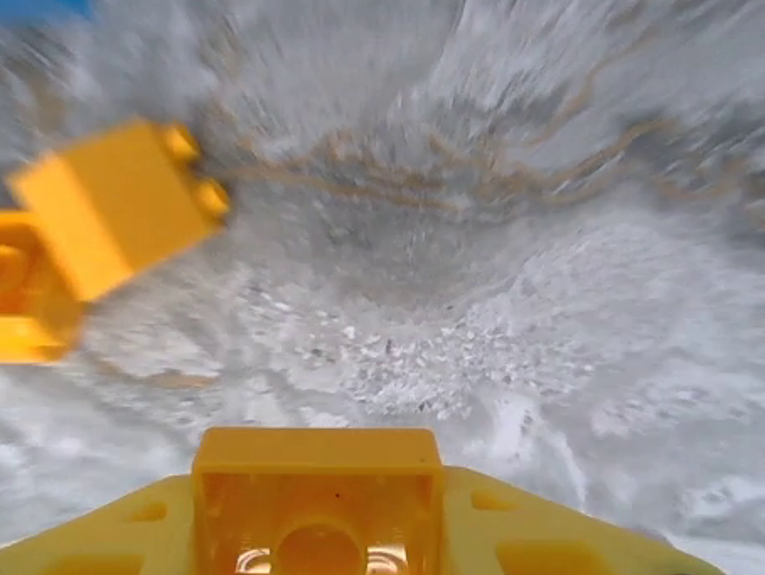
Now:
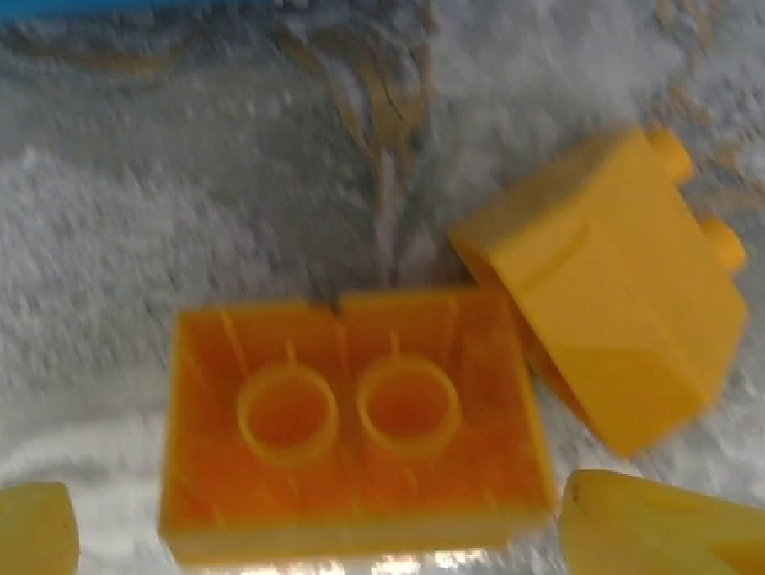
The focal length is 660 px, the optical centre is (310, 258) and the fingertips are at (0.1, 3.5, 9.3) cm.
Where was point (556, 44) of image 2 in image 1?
[143, 70]
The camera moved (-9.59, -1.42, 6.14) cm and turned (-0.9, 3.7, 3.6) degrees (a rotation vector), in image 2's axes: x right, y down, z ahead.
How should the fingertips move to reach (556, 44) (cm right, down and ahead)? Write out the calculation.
Same point in image 1: (143, 70)
Lens distortion: small
With the camera's turn undone = (143, 70) rotated by (0.9, -3.7, -3.6) degrees = (84, 67)
Parallax in x = 84 - 556 = -472 px
Pixels from centre = 84 - 310 = -226 px
Depth = (focal length * move right - pixels from centre * move ahead) / parallax = (660 * (-9.59) - (-226) * 6.14) / (-472) = (-6329.4 - (-1387.64)) / (-472) = -4941.76 / (-472) = 10.5 cm
Right of the camera = (x - centre x) * depth / focal length = (556 - 310) * 10.5 / 660 = 3.9 cm
Down from the camera = (y - centre y) * depth / focal length = (44 - 258) * 10.5 / 660 = -3.4 cm
Offset = (right, down, depth) - fingertips = (3.9, -3.4, 10.5) - (0.1, 3.5, 9.3) = (3.8, -6.9, 1.2) cm
Between the fingers? no
